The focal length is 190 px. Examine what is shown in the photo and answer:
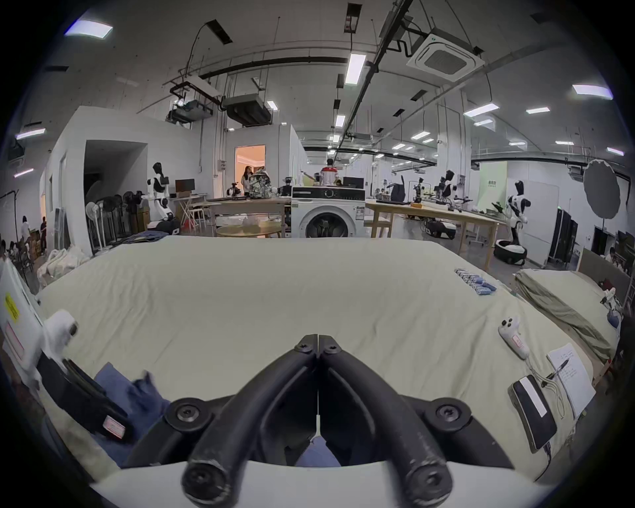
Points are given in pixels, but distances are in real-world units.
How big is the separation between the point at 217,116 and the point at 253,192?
5.605 metres

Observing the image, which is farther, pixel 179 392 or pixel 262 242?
pixel 262 242

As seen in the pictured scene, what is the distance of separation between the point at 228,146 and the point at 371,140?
612.6cm

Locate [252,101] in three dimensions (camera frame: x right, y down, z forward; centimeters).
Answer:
(-178.3, -417.2, 382.4)

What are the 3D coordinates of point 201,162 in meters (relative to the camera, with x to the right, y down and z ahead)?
(-3.794, -3.017, 4.949)

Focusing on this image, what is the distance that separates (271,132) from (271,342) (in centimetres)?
686.2

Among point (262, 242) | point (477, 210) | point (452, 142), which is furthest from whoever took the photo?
point (452, 142)

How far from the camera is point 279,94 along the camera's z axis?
5.957 m

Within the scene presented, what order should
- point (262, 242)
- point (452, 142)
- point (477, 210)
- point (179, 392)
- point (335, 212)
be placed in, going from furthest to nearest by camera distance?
point (452, 142), point (477, 210), point (335, 212), point (262, 242), point (179, 392)

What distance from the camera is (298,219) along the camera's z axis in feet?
4.896

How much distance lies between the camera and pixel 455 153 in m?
4.654

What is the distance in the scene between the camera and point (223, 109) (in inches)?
167.46

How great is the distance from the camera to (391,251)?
829 millimetres

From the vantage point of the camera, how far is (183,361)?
0.243 m

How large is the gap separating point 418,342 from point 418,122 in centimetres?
945.3

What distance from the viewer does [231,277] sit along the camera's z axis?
0.554m

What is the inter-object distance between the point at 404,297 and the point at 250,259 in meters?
0.563

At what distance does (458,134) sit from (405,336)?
24.704 ft

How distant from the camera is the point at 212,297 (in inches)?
17.38

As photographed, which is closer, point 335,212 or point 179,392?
point 179,392

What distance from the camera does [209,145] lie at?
4.801 metres

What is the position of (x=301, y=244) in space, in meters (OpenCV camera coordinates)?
(-0.077, -0.049, 0.922)

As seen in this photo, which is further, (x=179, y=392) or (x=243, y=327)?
(x=243, y=327)
